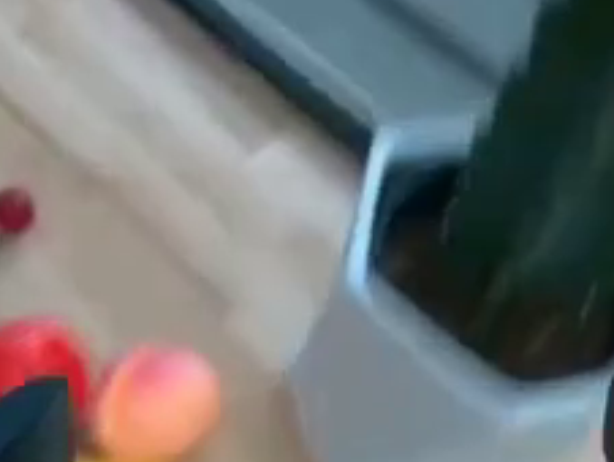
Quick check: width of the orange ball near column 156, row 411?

6 centimetres

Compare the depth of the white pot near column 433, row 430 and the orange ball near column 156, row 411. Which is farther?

the orange ball

